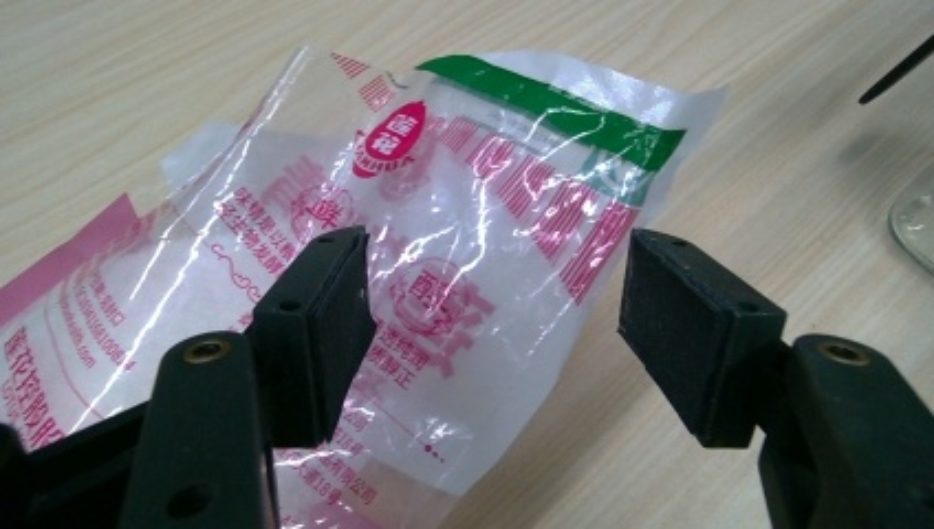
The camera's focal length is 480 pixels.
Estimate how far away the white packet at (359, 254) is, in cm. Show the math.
Physical size ≈ 10.7 cm
Opposite edges: (243, 128), (521, 428)
Size in pixels = √((521 − 243)² + (428 − 128)²) = 409 px
Depth = focal length × physical size ÷ size in pixels = 480 × 10.7 ÷ 409 = 12.6 cm
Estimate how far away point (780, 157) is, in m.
0.188
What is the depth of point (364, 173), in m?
0.142
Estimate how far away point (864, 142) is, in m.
0.190
